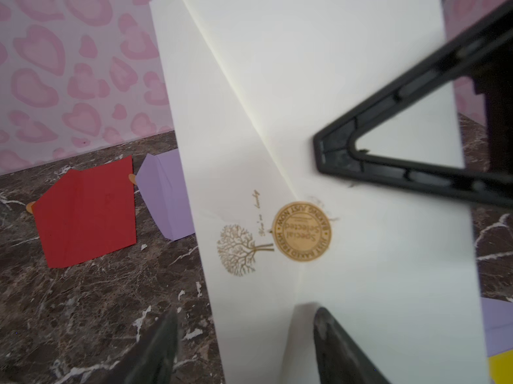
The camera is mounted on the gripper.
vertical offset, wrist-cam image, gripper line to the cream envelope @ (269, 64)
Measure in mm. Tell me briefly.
Offset is 92 millimetres up.

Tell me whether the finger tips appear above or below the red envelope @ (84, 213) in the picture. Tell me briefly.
The finger tips appear below the red envelope @ (84, 213) in the picture.

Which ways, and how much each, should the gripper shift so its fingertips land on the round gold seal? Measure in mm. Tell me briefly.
Head 25 millimetres right, 33 millimetres up and 14 millimetres forward.

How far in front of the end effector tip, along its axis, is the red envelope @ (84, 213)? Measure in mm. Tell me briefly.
About 276 millimetres.

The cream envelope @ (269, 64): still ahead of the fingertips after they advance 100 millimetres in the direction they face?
nope

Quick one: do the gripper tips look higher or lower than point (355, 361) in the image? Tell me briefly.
The gripper tips are higher in the image.

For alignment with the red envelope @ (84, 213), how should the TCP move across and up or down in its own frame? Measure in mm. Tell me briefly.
You'd move 286 millimetres left and 116 millimetres down.

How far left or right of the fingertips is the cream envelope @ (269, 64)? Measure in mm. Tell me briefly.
Close to 11 millimetres right.

